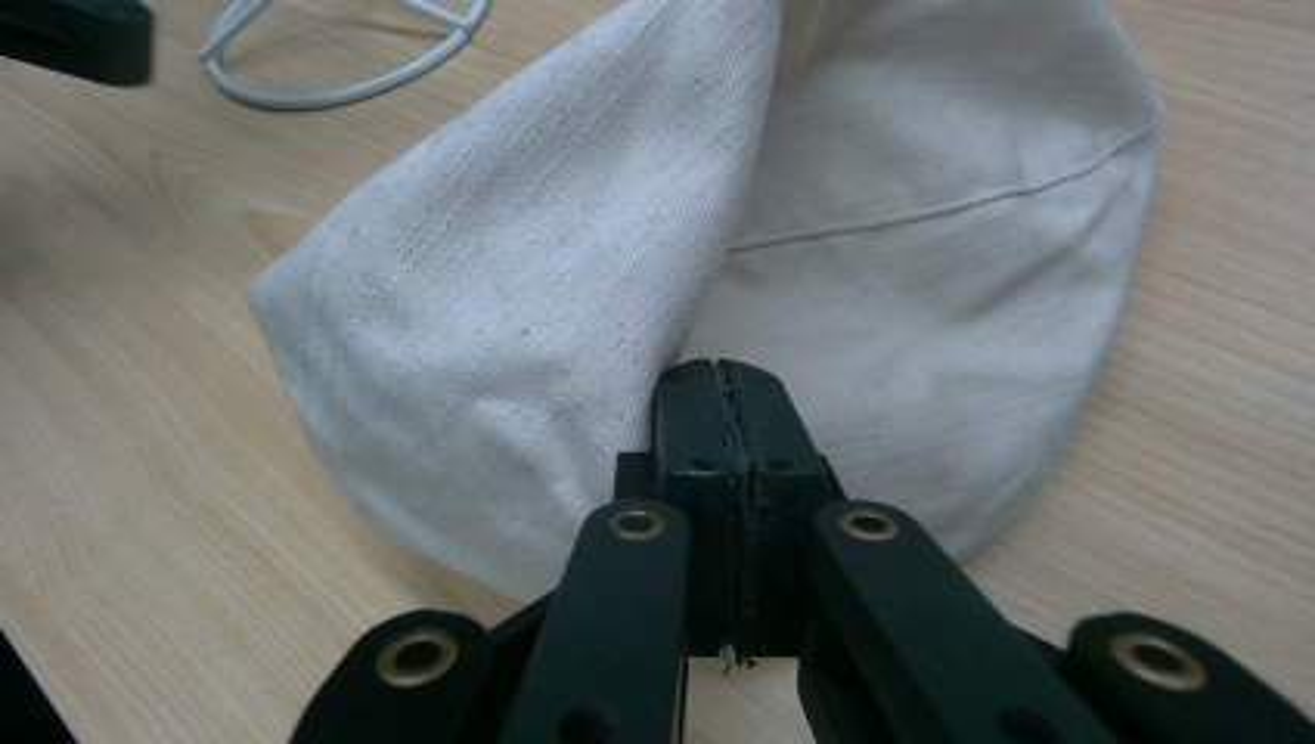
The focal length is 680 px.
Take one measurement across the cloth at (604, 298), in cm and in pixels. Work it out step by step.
Physical size: about 22.8 cm
Edge pixels: (258, 328), (1132, 253)
Size in pixels = sqrt((1132 - 258)^2 + (328 - 253)^2) = 877 px
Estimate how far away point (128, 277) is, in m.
0.240
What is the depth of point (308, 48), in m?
0.310
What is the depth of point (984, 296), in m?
0.188
